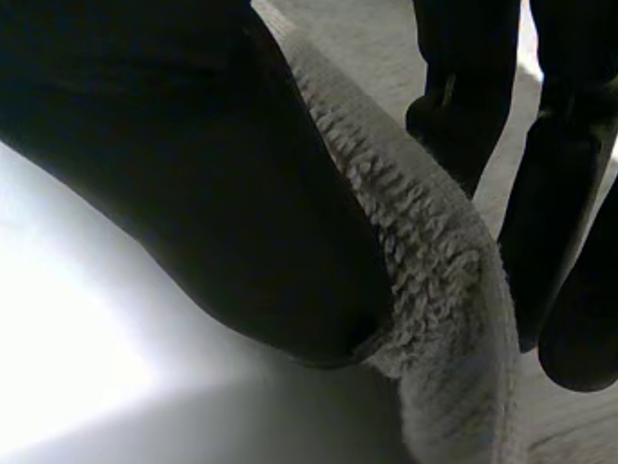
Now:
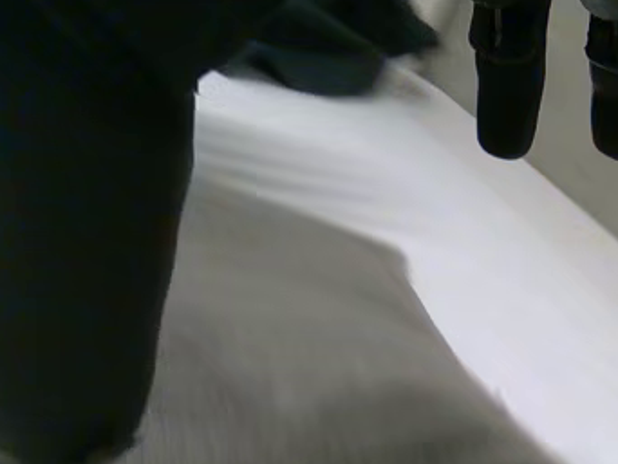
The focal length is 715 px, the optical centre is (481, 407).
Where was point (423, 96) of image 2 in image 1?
out of view
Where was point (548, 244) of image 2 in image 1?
out of view
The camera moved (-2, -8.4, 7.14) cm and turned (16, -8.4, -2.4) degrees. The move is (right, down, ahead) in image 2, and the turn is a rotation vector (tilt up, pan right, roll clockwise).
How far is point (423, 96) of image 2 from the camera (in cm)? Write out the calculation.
In image 1: out of view, so can't triangulate
Depth by eye ≈ 76.8 cm
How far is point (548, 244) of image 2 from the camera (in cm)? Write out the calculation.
In image 1: out of view, so can't triangulate
Depth by eye ≈ 57.1 cm
